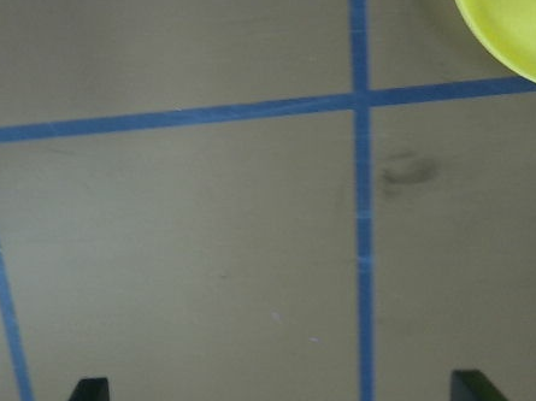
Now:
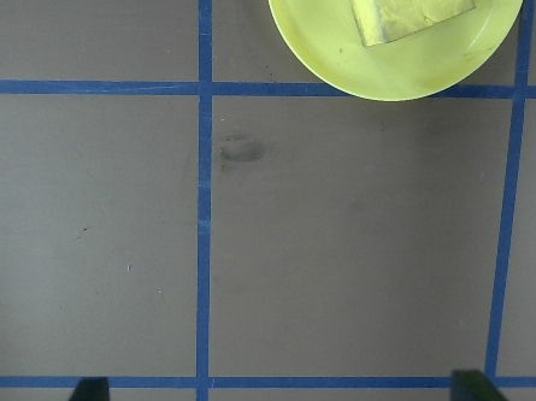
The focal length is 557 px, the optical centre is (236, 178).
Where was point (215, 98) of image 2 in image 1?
[373, 110]
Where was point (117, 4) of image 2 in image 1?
[243, 5]
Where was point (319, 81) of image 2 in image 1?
[511, 74]
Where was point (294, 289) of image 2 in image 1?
[478, 327]
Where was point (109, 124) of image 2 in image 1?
[243, 155]
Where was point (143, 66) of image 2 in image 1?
[281, 80]
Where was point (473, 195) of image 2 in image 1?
out of view
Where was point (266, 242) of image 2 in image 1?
[443, 276]
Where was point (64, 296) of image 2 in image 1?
[205, 351]
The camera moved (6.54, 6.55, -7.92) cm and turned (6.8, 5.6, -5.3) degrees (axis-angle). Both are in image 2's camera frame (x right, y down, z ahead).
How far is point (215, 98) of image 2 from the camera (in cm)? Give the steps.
Same point in image 1: (373, 110)
Lens distortion: small
With the camera's turn undone = (373, 110) rotated by (-6.8, -5.6, 5.3) degrees = (318, 187)
Parallax in x = 318 - 215 = 103 px
Pixels from centre = 318 - 236 = 82 px
Depth = (focal length · move right - pixels from centre · move ahead) / parallax = (557 · 6.54 - 82 · (-7.92)) / 103 = (3642.78 - (-649.44)) / 103 = 4292.22 / 103 = 41.7 cm
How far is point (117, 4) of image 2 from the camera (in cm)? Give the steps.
Same point in image 1: (243, 5)
Lens distortion: small
With the camera's turn undone = (243, 5) rotated by (-6.8, -5.6, 5.3) degrees = (202, 74)
Parallax in x = 202 - 117 = 85 px
Pixels from centre = 202 - 236 = -34 px
Depth = (focal length · move right - pixels from centre · move ahead) / parallax = (557 · 6.54 - (-34) · (-7.92)) / 85 = (3642.78 - 269.28) / 85 = 3373.5 / 85 = 39.7 cm
